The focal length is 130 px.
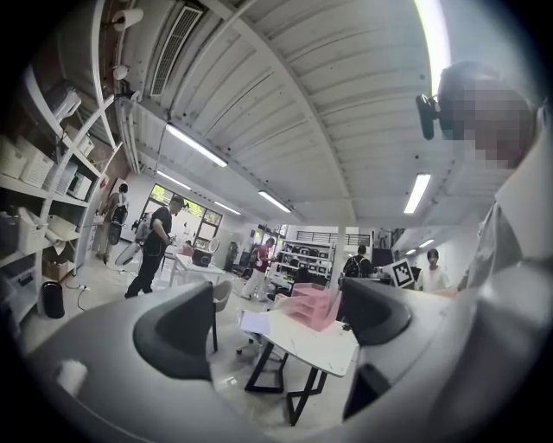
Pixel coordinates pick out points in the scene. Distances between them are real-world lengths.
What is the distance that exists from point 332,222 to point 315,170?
2450 mm

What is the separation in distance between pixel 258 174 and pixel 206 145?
126.7cm

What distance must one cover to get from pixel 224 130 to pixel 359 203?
336.4 cm

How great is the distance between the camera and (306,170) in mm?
2432

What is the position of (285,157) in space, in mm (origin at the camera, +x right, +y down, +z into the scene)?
(112, -1139, 2206)

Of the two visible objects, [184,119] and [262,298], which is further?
[262,298]

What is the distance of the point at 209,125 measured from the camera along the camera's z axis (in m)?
1.74

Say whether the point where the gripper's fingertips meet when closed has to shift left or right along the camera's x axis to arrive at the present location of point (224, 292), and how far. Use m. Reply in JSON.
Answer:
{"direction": "left", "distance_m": 0.654}

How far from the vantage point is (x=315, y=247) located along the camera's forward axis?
12.980 feet

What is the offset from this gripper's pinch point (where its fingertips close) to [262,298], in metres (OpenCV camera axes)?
(-0.456, 1.991, 2.975)

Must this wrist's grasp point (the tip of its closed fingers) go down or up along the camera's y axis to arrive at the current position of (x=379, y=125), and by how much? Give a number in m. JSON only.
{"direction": "up", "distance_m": 1.226}

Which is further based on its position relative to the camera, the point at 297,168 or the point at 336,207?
the point at 336,207

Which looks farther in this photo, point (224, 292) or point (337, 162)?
point (337, 162)

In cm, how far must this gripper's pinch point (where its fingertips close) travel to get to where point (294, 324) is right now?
100.3

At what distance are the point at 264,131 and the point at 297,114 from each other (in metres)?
0.58

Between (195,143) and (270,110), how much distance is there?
4.090 ft

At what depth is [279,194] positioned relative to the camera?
362.9 cm

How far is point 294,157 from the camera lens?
7.159 ft

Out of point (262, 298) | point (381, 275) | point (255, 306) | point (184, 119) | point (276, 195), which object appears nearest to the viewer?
point (381, 275)

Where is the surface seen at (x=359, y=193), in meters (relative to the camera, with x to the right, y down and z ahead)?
(1.797, -0.596, 2.602)

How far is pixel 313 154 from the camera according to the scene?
6.546 ft

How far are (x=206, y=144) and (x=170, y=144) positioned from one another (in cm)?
121.2

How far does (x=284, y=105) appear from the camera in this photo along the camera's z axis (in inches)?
51.25

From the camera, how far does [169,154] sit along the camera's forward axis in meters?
2.66

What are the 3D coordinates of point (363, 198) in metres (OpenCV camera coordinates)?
(1.944, -0.498, 2.686)

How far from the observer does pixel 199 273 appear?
1.52 m

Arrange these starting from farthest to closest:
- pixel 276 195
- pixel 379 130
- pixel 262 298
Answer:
pixel 276 195
pixel 262 298
pixel 379 130
